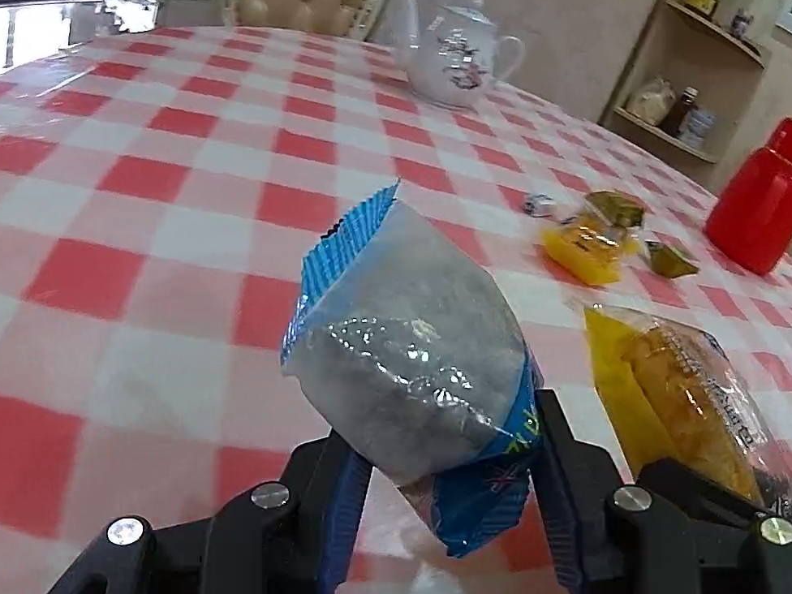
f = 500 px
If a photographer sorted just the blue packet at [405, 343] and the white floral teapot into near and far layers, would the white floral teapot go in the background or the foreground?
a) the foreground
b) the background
b
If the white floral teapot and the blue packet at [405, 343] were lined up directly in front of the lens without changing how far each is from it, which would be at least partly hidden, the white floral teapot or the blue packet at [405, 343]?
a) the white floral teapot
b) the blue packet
a
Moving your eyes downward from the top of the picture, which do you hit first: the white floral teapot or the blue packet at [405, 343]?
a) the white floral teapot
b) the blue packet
a
